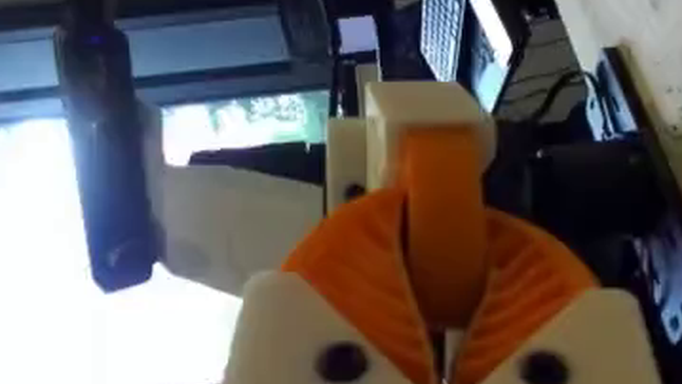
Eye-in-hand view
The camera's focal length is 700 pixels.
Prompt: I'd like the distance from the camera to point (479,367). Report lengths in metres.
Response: Approx. 0.16 metres.

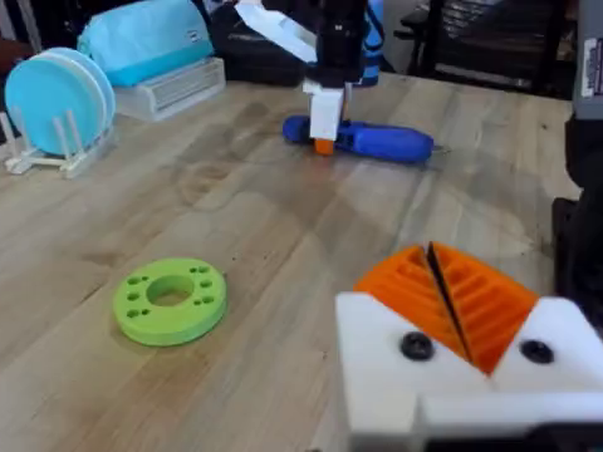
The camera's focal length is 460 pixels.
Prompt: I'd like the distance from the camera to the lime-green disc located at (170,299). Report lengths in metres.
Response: Approx. 0.40 metres.

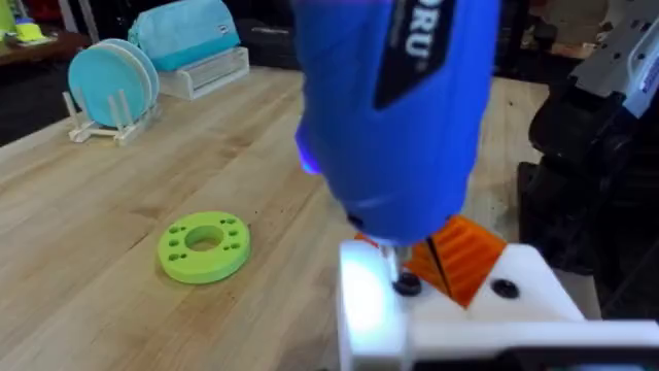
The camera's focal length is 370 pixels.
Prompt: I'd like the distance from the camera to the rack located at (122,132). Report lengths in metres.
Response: Approx. 0.56 metres.

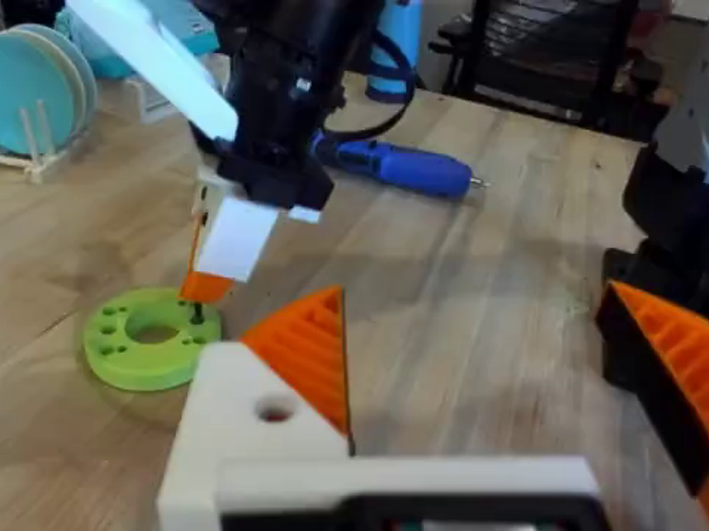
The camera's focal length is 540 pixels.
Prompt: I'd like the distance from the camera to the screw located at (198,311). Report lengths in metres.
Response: Approx. 0.39 metres.

